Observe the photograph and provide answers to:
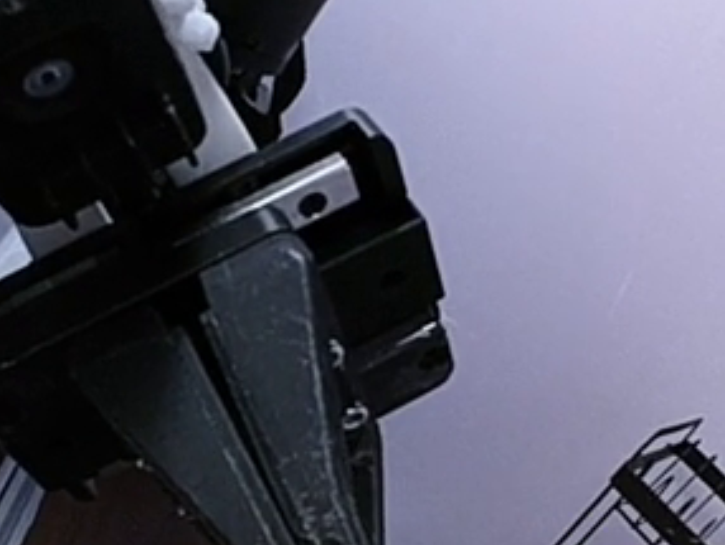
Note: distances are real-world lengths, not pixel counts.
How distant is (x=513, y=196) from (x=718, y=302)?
0.745ft

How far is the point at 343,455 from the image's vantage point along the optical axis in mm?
140

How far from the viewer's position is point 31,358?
148mm

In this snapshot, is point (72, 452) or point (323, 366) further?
point (72, 452)

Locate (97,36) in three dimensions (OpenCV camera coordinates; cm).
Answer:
(-3.4, -3.0, 10.4)

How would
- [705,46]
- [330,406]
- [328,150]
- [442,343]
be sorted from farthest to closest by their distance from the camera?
[705,46] → [442,343] → [328,150] → [330,406]

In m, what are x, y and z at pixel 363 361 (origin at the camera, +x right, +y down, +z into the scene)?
(0.000, 0.020, 0.193)

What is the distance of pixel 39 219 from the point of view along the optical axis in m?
0.130

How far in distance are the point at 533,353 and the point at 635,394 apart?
0.373ft

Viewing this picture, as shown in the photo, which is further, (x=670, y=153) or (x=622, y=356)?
(x=622, y=356)

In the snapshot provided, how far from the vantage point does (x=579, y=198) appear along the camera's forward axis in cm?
70.5

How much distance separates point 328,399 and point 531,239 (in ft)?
1.963

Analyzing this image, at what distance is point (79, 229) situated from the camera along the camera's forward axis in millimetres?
166

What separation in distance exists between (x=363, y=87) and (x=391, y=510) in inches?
15.87

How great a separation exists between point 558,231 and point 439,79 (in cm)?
16.6

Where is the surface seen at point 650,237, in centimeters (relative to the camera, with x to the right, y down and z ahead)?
(24.9, -2.9, 72.0)

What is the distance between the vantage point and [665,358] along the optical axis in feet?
2.515

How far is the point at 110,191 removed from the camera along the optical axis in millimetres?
133

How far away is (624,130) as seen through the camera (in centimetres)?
68.3

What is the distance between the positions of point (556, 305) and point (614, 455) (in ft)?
0.583

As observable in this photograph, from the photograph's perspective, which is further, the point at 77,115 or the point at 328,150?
the point at 328,150

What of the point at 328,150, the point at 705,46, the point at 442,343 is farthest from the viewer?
the point at 705,46

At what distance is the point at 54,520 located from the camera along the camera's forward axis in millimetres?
559
